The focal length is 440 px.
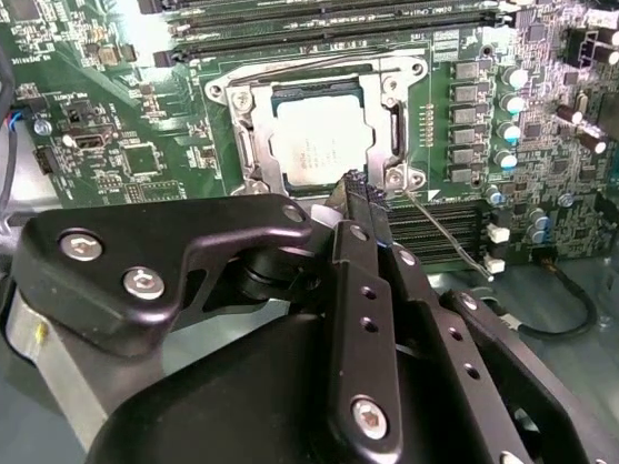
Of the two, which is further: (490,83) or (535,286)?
(535,286)

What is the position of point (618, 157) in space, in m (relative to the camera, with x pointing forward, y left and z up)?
(0.218, -0.158, 0.038)

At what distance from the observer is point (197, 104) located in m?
0.211

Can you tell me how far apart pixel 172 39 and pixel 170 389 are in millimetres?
175

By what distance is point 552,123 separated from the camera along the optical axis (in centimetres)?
21.4

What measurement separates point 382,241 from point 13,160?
6.49 inches

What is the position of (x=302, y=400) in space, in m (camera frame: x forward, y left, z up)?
(0.070, 0.001, -0.027)

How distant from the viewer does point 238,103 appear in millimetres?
205

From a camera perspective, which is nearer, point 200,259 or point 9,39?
point 200,259

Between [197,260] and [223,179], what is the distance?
0.486 feet

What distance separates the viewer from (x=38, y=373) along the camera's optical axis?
78 millimetres

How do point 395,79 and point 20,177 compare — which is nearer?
point 395,79

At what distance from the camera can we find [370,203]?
0.485 feet

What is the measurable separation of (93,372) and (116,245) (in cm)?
2.1

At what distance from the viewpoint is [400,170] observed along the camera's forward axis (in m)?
0.222

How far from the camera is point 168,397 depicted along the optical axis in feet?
0.199

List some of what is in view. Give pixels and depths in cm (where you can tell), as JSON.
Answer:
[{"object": "thin wire lever", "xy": [440, 228]}, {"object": "cpu", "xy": [321, 140], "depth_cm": 21.1}]

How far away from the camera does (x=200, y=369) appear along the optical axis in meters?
0.068
